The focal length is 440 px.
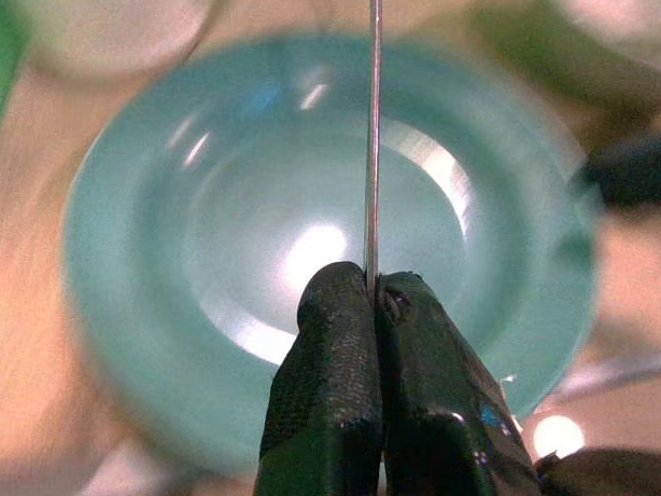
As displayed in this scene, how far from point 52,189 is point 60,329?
7.4cm

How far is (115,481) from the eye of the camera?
17.0 cm

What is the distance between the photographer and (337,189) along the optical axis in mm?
221

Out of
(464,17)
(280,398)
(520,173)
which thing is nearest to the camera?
(280,398)

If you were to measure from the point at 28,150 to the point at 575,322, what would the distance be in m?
0.272

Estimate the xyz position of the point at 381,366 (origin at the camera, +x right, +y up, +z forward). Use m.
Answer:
(0.008, -0.019, 0.072)

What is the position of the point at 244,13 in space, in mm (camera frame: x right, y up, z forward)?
(-55, 152, 283)

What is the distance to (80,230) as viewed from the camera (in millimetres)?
180

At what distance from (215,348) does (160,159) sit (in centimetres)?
9.3

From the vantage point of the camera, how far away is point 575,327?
0.565 ft

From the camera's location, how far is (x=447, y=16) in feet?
0.973

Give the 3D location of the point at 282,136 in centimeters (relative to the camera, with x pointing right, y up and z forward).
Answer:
(-2.5, 5.8, 23.0)

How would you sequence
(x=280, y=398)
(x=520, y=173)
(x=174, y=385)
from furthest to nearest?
1. (x=520, y=173)
2. (x=174, y=385)
3. (x=280, y=398)

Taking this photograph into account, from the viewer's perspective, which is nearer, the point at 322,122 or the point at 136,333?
the point at 136,333

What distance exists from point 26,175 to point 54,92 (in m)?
0.057

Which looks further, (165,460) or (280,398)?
(165,460)

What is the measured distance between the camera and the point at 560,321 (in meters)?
0.176

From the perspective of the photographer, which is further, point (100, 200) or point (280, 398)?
point (100, 200)

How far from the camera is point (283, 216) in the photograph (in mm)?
212

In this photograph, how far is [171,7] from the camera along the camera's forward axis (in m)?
0.252

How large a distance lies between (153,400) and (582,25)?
268 mm

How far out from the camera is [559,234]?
0.639ft

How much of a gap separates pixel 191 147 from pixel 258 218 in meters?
0.049
